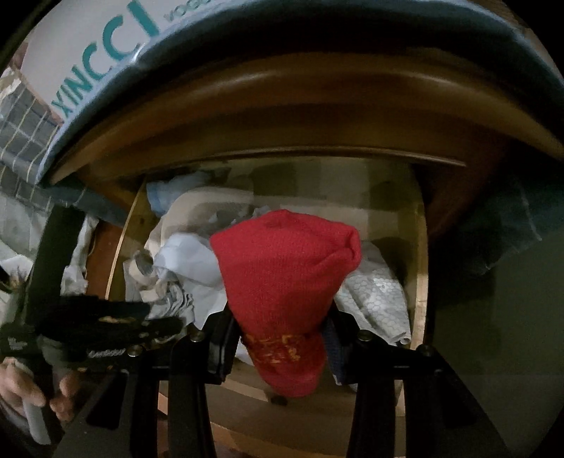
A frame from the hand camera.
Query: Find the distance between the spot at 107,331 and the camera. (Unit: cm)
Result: 9.9 centimetres
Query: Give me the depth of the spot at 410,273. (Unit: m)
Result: 0.160 metres
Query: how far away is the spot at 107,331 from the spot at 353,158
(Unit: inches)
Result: 12.5 inches
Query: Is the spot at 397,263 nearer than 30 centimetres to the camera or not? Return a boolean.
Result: true
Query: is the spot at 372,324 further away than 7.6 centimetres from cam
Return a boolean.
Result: true
